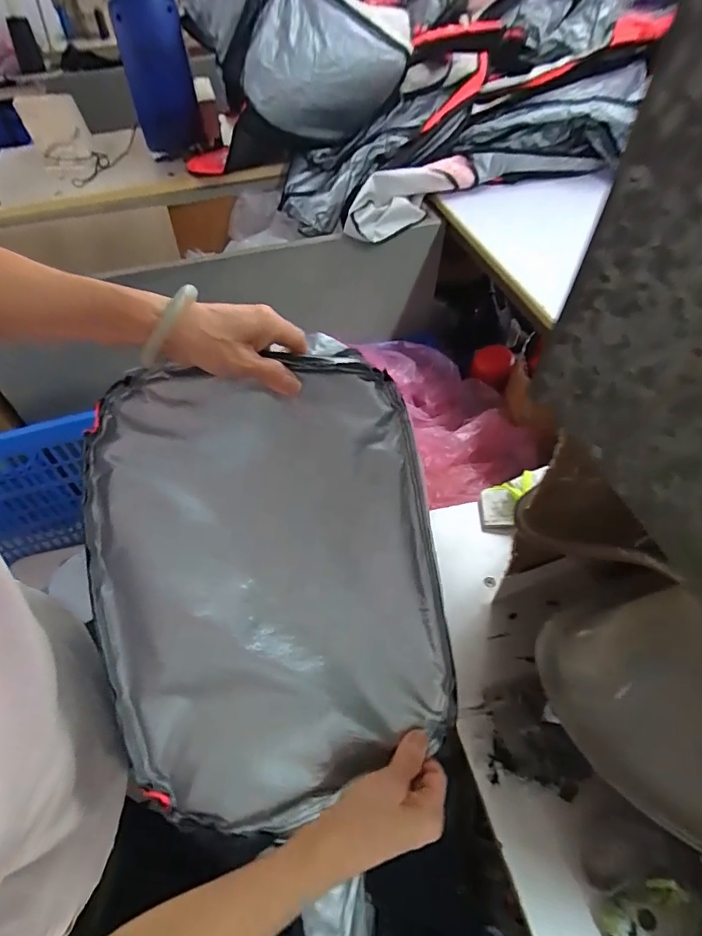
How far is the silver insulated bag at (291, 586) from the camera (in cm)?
38.7
